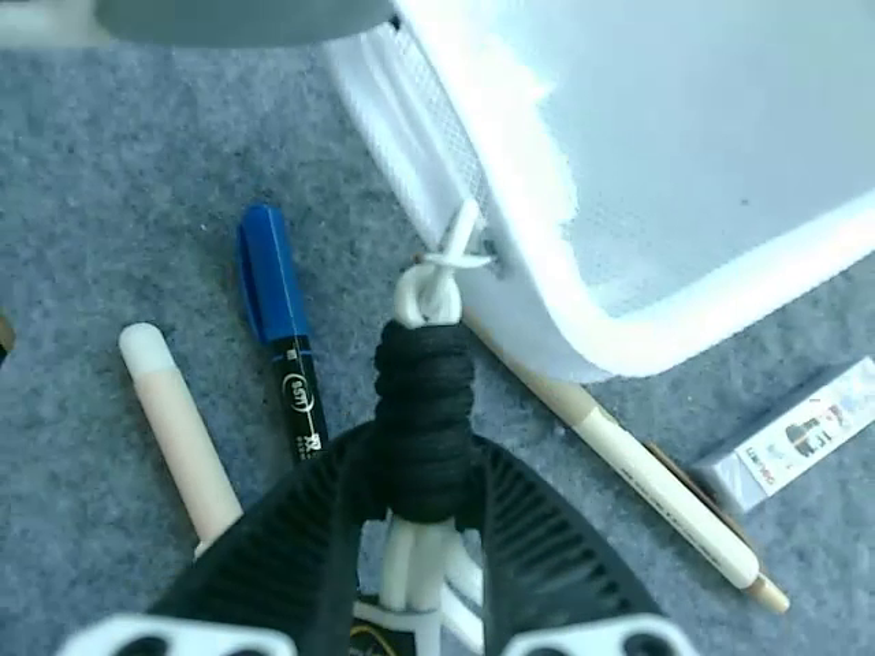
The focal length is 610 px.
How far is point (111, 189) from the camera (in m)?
0.182
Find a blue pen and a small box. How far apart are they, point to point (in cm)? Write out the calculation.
Blue pen: pixel (271, 294), depth ≈ 17.1 cm
Small box: pixel (834, 409), depth ≈ 17.5 cm
Difference across the image ≈ 16.2 cm
Depth difference = 17.5 - 17.1 = 0.4 cm
Straight-line distance = √(difference across the image² + depth difference²) = √(16.2² + 0.4²) = 16.2 cm
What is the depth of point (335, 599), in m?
0.086
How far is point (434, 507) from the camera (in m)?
0.110
